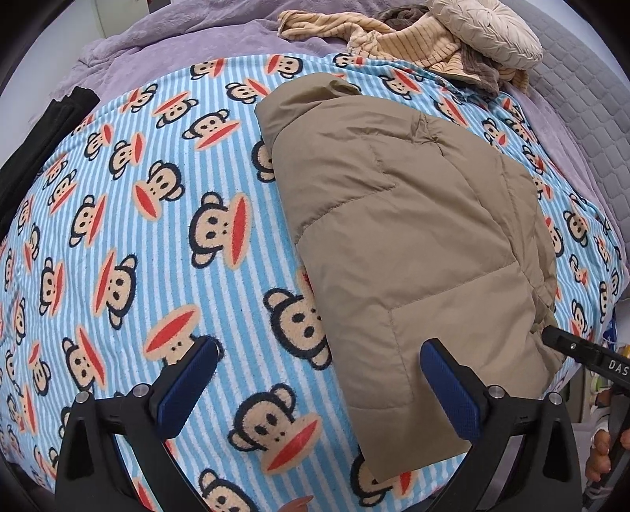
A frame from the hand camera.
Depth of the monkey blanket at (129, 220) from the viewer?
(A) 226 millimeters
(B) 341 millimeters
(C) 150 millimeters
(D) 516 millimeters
(A) 226 millimeters
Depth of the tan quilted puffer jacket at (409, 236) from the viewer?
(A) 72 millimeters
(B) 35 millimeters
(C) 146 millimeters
(C) 146 millimeters
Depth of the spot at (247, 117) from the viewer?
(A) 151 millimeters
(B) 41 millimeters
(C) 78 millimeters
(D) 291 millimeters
(D) 291 millimeters
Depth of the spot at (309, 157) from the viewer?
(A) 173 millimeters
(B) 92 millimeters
(A) 173 millimeters
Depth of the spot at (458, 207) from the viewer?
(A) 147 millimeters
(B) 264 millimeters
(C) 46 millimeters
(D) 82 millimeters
(A) 147 millimeters
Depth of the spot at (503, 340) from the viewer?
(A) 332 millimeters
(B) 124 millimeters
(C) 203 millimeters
(B) 124 millimeters
